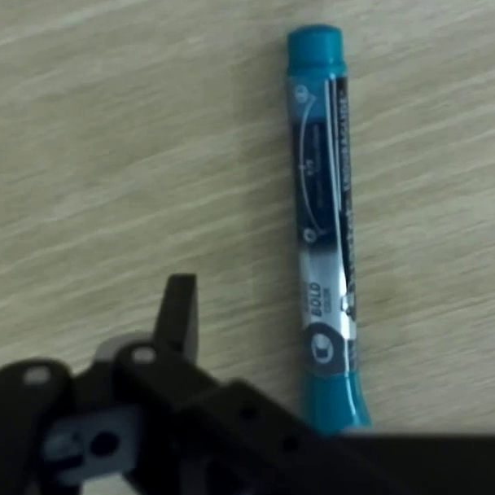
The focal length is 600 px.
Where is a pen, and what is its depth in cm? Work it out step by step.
Location: (321, 194)
Endpoints: (297, 230), (352, 226)
Span in pixels = sqrt((352 - 297)^2 + (230 - 226)^2) = 55 px
True span: about 1.5 cm
Distance = focal length * true span / span in pixels = 600 * 1.5 / 55 = 16.4 cm
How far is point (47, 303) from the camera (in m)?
0.177
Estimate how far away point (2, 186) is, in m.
0.165
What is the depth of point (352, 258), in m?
0.168
